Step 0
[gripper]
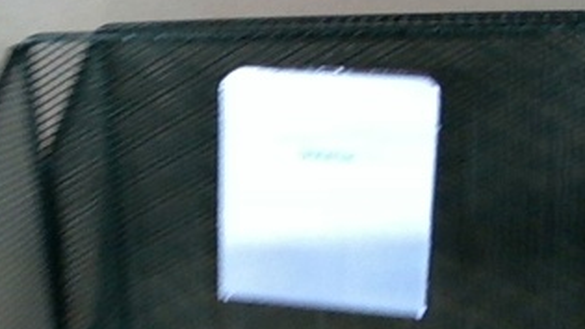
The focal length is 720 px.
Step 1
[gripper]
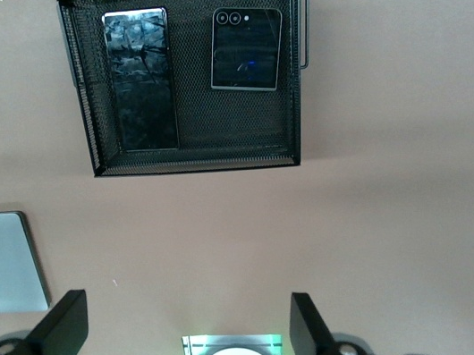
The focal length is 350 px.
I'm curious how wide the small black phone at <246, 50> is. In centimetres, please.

7.3

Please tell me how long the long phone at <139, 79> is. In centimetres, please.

15.9

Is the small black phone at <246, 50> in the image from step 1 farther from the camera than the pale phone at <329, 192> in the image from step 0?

yes

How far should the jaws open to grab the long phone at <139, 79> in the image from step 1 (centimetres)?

6.8

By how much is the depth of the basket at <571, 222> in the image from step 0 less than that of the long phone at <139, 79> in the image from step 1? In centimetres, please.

8.4

